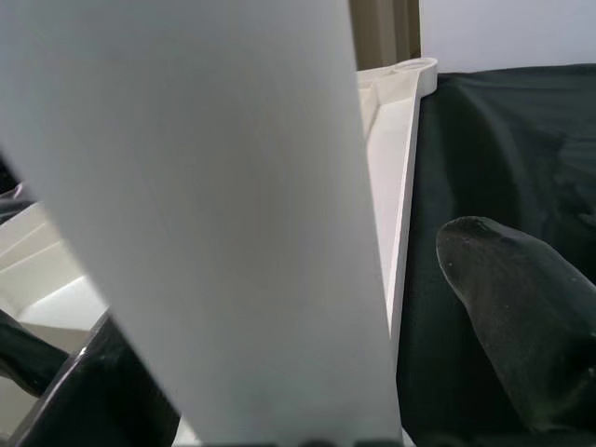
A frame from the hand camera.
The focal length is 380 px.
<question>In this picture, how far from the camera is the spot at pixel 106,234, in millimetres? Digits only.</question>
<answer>53</answer>
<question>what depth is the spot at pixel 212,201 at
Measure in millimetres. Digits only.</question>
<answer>50</answer>
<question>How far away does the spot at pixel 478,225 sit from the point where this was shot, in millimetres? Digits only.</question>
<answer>86</answer>
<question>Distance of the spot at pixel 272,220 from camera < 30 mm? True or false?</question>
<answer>false</answer>
